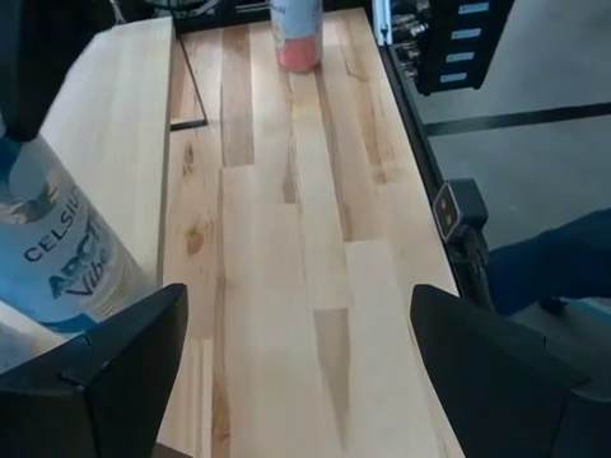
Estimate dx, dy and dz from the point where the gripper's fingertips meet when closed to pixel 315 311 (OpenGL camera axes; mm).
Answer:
(8, -56, -275)

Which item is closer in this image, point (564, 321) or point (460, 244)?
point (460, 244)

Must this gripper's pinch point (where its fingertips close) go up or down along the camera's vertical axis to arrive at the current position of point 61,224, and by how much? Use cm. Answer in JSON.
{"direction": "up", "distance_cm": 2.2}

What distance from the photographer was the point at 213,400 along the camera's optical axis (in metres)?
0.34

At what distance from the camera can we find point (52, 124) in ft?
1.09

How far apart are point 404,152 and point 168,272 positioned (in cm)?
29.6

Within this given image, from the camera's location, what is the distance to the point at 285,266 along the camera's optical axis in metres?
0.41

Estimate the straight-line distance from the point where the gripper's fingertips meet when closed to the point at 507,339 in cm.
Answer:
4.9

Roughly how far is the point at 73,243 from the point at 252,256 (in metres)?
0.26

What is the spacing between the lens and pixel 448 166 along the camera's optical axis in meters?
1.56

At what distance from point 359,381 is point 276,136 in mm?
302

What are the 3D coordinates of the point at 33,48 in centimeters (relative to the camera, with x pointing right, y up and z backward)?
(-8.8, 5.9, -12.6)

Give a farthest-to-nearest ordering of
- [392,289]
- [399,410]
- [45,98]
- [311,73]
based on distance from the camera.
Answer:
[311,73], [392,289], [399,410], [45,98]

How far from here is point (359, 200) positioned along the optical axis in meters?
0.45

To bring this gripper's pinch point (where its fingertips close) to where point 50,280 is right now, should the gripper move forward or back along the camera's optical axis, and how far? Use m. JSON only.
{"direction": "forward", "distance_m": 0.050}

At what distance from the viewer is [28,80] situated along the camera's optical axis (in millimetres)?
123

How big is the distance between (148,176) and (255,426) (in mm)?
216

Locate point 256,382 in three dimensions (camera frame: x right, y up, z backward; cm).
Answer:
(-4.3, -13.2, -35.0)

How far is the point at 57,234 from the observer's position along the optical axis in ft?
0.50

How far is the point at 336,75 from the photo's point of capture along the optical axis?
1.871 ft

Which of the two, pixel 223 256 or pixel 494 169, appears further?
pixel 494 169

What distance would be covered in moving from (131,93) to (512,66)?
1.91 meters

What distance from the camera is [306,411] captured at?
33.6cm

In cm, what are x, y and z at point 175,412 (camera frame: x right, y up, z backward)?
(-11.0, -15.6, -33.7)

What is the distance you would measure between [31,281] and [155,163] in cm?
16.1

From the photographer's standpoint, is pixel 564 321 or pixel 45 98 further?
pixel 564 321

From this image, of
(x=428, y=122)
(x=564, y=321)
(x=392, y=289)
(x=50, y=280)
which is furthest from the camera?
(x=428, y=122)
